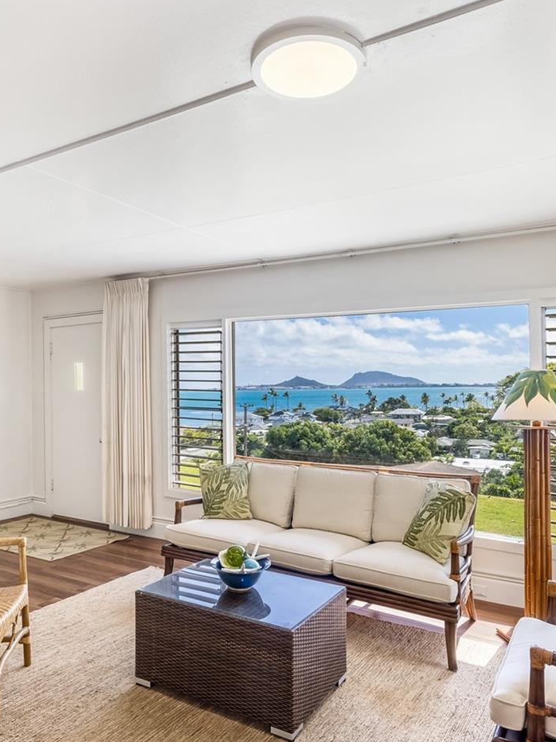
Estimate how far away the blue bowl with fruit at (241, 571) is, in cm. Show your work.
Opposite edges: (222, 582), (258, 546)
Physical span ~ 24.8 cm
Apparent span = sqrt((258 - 222)**2 + (582 - 546)**2) = 51 px
Focal length ~ 570 px
Depth = focal length * physical span / apparent span = 570 * 24.8 / 51 = 277.2 cm
